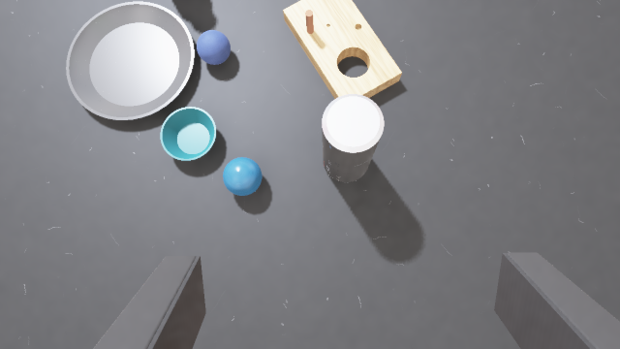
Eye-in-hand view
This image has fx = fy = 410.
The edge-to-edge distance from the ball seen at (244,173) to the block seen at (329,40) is 11.9 cm.
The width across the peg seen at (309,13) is 0.9 cm.
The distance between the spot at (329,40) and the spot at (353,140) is 19.5 cm.
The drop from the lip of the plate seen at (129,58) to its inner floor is 1.2 cm.
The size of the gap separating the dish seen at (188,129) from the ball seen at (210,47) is 5.9 cm.
